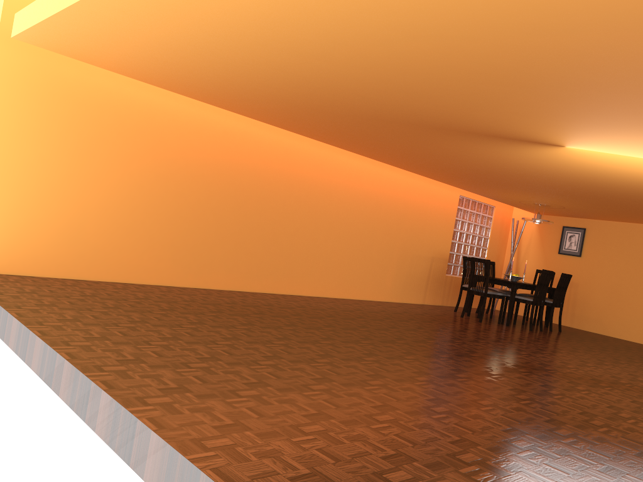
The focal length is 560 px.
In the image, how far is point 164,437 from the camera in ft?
5.84

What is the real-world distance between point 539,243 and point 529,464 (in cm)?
768

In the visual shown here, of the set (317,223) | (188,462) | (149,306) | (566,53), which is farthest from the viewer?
(317,223)

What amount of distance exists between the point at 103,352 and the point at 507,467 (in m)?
1.85

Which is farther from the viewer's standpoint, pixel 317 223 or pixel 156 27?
pixel 317 223

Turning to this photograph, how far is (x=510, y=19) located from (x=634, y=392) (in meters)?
3.05

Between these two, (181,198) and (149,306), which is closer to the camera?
(149,306)

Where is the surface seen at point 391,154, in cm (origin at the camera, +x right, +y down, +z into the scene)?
(74, -92, 590)

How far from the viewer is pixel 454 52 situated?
8.87ft

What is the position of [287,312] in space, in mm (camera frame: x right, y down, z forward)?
(-300, 643, 4981)

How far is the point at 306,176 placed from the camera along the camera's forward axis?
20.9ft

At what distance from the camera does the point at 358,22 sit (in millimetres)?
2548

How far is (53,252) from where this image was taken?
4.63m

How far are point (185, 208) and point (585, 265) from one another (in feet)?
20.9

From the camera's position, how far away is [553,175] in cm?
551

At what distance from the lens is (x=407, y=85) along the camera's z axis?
11.0 feet

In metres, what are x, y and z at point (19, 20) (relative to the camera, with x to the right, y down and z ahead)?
(-2.04, -1.49, 3.76)

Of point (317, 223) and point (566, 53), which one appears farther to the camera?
point (317, 223)

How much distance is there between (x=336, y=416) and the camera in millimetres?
2298

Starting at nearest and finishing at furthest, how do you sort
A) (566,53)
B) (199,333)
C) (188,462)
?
(188,462)
(566,53)
(199,333)

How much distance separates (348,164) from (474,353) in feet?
10.1

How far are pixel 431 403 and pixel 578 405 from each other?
1116mm

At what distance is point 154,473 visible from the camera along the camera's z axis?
1778mm
